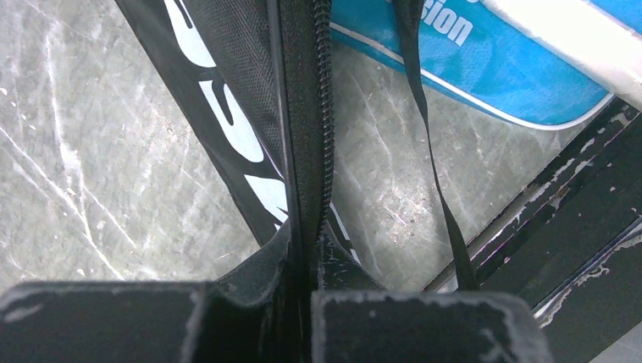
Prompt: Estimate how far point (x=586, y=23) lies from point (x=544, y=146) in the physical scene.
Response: about 7.7 centimetres

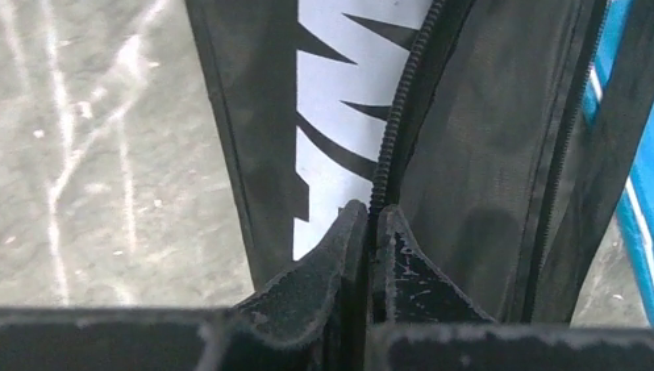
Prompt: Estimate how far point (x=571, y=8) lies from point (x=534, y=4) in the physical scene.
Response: about 1.5 centimetres

